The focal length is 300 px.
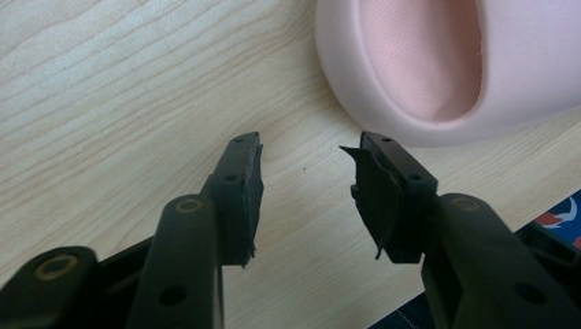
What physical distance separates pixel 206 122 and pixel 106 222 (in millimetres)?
80

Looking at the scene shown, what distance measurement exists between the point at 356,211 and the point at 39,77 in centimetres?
18.7

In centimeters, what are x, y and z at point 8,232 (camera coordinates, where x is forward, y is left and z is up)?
(16.1, 15.4, -3.7)

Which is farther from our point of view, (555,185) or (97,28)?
(555,185)

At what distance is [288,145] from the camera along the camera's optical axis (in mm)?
170

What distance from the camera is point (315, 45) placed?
16.3 cm

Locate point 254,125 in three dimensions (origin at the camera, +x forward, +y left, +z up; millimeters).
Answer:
(166, 20, 22)

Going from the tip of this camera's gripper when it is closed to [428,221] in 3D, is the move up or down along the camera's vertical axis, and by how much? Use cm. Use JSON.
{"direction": "down", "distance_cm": 2.0}

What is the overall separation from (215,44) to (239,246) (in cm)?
11.7

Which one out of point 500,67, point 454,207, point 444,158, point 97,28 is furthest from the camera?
point 444,158

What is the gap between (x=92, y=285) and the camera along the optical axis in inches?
2.33

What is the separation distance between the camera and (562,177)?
192 mm

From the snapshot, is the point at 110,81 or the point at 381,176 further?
the point at 110,81

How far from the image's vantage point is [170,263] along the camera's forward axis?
5.8cm

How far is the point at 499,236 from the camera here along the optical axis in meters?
0.064

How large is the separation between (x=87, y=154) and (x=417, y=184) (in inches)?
6.50

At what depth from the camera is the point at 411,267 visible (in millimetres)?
190

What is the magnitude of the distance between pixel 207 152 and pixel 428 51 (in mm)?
130

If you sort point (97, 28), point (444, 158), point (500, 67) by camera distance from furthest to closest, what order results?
point (444, 158), point (97, 28), point (500, 67)

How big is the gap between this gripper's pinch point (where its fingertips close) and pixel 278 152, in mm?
64

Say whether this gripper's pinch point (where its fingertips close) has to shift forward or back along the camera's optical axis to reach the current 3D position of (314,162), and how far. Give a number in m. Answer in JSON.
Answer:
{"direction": "forward", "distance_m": 0.065}

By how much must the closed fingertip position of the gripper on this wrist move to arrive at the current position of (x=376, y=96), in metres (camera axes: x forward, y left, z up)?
(0.024, -0.033, 0.026)

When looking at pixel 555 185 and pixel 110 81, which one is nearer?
pixel 110 81

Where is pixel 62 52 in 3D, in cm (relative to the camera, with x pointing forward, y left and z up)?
(15.1, 11.7, 5.7)

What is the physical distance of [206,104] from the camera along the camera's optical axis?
0.162 m

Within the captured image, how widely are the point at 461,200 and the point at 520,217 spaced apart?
0.159m

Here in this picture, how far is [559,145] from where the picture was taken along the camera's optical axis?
0.189m
